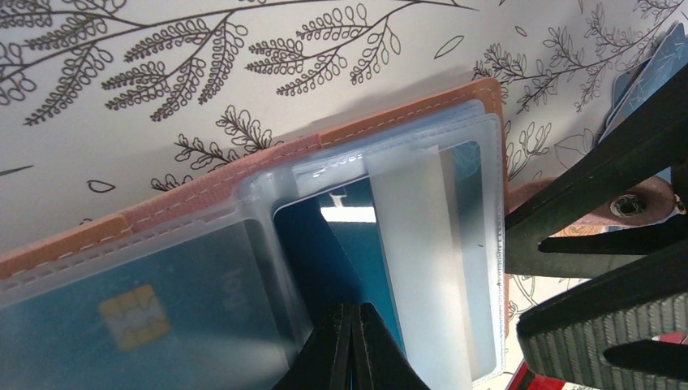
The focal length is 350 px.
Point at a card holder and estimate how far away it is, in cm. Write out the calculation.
Position in the image: (354, 217)
Opposite edges: (63, 235), (502, 233)
Apparent size = √((502 - 63)² + (235 - 233)²) = 439 px
Physical size ≈ 10.4 cm
Depth = focal length · physical size / apparent size = 350 · 10.4 / 439 = 8.3 cm
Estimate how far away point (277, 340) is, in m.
0.079
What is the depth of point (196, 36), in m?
0.066
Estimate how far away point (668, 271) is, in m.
0.063
